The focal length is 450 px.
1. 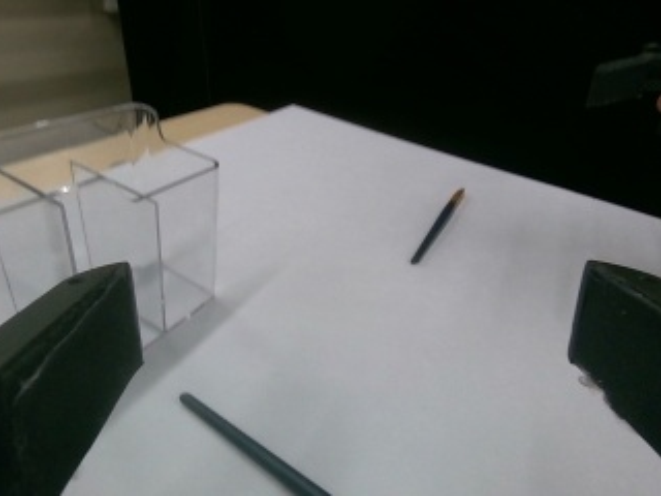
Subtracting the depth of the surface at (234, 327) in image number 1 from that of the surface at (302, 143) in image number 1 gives 9.6 in.
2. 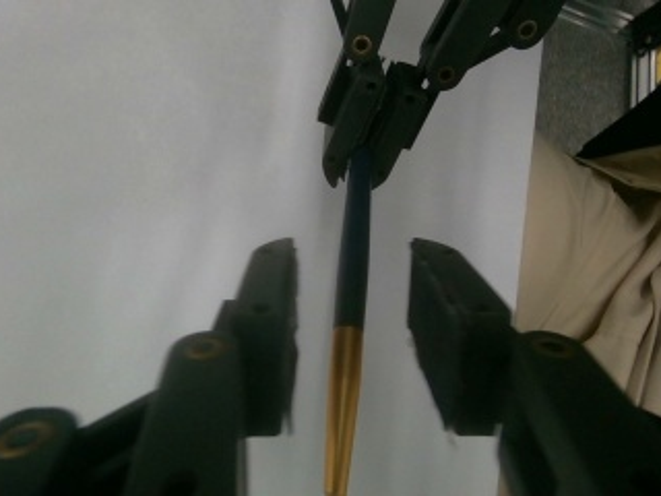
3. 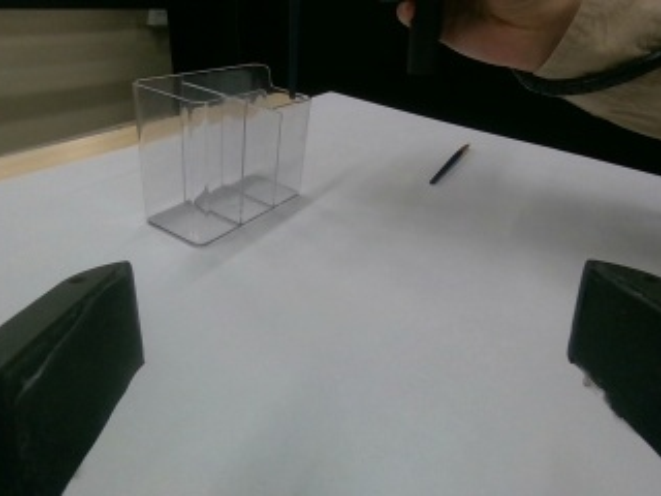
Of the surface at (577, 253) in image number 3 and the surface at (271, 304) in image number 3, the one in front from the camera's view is the surface at (271, 304) in image number 3.
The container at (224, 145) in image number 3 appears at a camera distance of 11.4 in.
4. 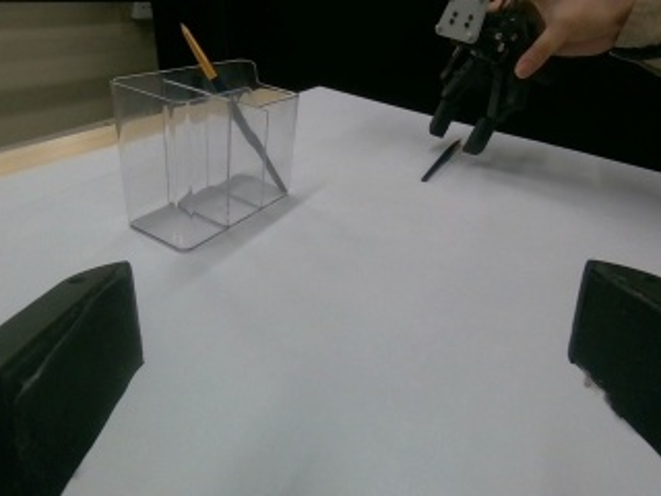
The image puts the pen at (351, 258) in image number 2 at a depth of 4.6 in.
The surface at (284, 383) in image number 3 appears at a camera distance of 8.7 in.
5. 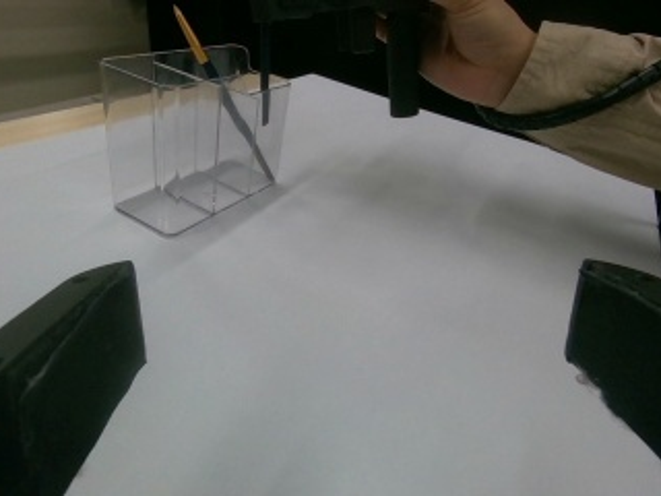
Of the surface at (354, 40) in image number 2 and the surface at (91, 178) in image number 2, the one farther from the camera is the surface at (91, 178) in image number 2.
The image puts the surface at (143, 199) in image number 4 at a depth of 11.6 in.
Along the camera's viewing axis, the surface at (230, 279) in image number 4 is 11.0 in out.
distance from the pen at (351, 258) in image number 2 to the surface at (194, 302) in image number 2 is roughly 3.5 in
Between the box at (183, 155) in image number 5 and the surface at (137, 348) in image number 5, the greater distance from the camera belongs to the box at (183, 155) in image number 5.
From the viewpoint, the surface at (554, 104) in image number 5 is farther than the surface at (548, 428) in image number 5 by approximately 4.1 in.
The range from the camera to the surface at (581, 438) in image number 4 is 8.4 in.
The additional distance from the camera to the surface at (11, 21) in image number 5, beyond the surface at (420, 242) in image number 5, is 34.5 in.
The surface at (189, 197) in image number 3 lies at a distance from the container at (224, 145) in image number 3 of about 1.7 in.
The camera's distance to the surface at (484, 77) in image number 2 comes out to 9.6 in.
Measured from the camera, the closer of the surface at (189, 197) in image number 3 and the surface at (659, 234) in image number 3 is the surface at (189, 197) in image number 3.
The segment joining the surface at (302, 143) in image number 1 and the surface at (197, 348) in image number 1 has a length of 12.3 in.
